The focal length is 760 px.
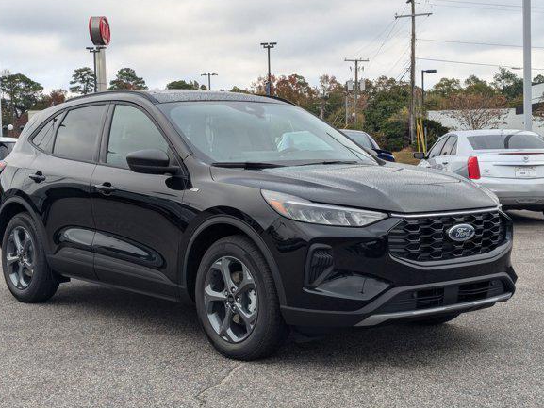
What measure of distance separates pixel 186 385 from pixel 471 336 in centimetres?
203

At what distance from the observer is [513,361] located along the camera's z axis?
14.7 feet

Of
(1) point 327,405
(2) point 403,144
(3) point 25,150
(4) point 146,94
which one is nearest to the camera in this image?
(1) point 327,405

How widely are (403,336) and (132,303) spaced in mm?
2451

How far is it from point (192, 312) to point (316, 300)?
82.6 inches

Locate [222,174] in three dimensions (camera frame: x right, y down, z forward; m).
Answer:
(-0.31, -0.18, 4.73)

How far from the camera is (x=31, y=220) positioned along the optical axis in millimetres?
6319

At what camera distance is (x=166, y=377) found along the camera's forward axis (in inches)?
168

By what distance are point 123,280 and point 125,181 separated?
70 cm

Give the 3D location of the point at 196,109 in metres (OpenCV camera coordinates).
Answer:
(-0.54, -0.68, 5.44)

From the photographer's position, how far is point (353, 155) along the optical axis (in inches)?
221

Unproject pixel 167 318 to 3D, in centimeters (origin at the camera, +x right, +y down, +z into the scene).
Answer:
(-80, 88, 579)

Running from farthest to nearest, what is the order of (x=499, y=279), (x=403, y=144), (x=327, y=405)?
(x=403, y=144) > (x=499, y=279) > (x=327, y=405)

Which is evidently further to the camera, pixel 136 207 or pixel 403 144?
pixel 403 144

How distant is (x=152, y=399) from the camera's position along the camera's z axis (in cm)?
391

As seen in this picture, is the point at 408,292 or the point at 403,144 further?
the point at 403,144

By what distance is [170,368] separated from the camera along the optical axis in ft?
14.6

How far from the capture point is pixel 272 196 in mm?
4328

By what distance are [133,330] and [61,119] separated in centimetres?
207

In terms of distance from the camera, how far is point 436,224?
13.9 feet

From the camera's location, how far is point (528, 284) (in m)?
7.04

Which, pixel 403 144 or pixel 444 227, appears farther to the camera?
pixel 403 144

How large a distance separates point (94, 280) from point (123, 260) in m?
0.52
